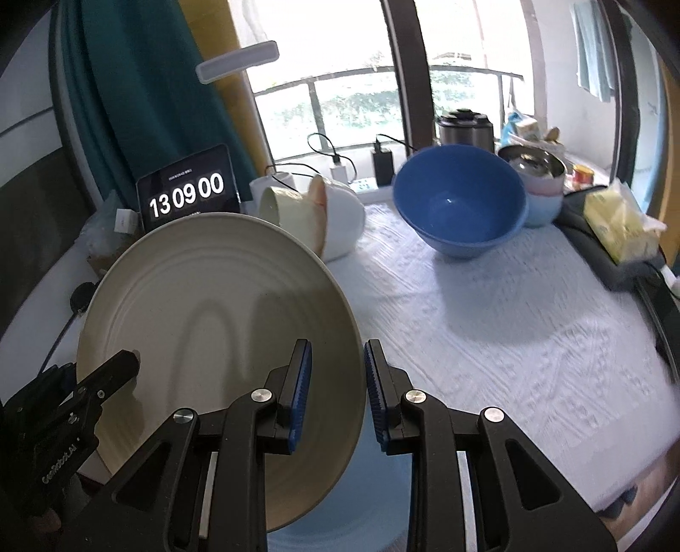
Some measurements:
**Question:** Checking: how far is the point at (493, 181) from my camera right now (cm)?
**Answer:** About 27.9cm.

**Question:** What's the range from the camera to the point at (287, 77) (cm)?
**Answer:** Roughly 146.7cm.

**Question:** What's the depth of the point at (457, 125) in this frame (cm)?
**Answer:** Maybe 28.1cm.

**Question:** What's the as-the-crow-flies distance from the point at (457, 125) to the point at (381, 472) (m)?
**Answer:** roughly 0.392m

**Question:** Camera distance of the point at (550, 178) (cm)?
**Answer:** I'd say 24.2cm.

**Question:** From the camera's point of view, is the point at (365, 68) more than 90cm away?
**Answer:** Yes

